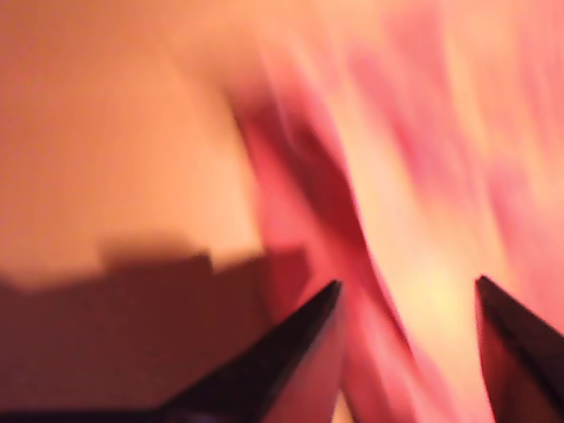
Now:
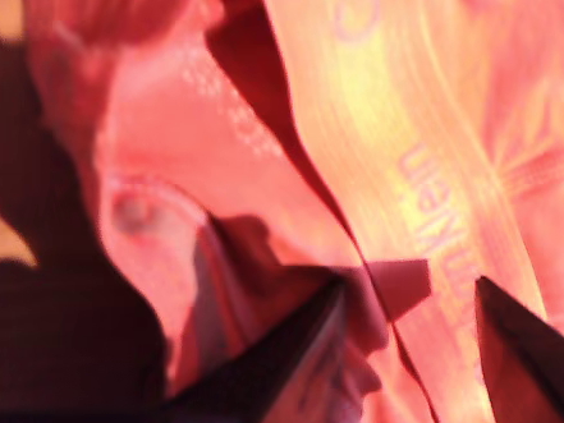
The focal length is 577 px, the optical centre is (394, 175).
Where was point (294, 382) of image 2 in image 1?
on the gripper
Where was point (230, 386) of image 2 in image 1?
on the gripper
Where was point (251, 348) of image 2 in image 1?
on the gripper
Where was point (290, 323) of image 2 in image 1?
on the gripper
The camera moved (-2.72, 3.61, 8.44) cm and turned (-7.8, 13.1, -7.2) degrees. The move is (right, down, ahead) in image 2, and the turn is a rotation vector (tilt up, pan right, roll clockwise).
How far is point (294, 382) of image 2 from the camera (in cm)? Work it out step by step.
In image 1: it moves with the camera, so can't triangulate
Estimated depth ≈ 9.3 cm
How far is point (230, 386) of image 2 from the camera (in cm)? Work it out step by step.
In image 1: it moves with the camera, so can't triangulate
Estimated depth ≈ 8.6 cm
